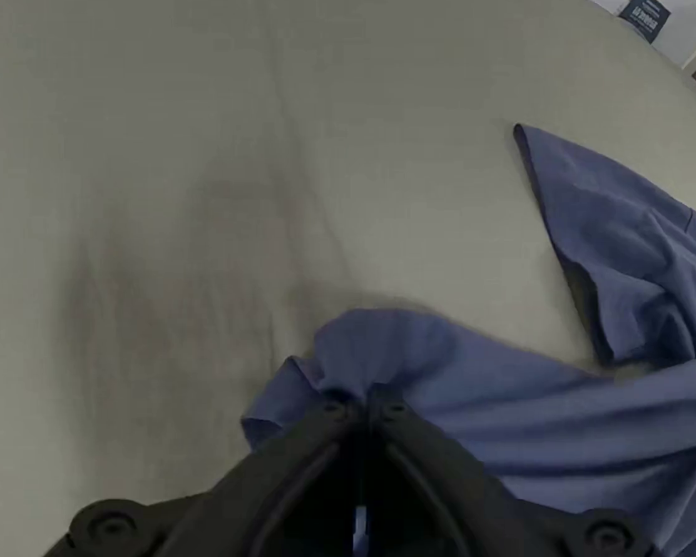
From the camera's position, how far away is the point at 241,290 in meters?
0.14

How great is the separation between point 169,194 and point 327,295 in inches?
3.36

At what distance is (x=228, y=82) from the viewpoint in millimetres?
177

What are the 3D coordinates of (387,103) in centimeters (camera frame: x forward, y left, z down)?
(19.8, -2.3, -10.6)

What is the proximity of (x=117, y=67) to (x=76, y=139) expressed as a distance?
6.0 centimetres

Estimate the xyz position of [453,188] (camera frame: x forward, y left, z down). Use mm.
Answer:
(185, -58, -49)

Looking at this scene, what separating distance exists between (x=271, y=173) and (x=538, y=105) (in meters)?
0.23

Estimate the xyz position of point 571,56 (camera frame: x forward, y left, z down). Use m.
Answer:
(0.319, -0.275, -0.267)

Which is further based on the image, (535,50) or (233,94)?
(535,50)

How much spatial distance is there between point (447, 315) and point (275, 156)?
113 mm

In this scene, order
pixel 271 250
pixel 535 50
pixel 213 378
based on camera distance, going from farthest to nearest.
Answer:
pixel 535 50
pixel 271 250
pixel 213 378

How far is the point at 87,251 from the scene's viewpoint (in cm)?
13.0

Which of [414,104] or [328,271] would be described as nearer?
[328,271]

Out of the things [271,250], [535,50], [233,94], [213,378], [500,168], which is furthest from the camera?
[535,50]

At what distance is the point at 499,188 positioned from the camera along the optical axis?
0.20 meters

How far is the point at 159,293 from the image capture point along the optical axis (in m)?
0.13

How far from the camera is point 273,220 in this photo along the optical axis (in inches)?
6.10

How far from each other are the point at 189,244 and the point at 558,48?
0.45m

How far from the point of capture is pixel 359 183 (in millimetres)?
172

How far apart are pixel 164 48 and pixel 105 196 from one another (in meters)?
0.12

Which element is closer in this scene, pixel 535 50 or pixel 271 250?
pixel 271 250

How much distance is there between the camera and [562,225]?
0.20 meters

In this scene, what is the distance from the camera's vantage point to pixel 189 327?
0.431ft
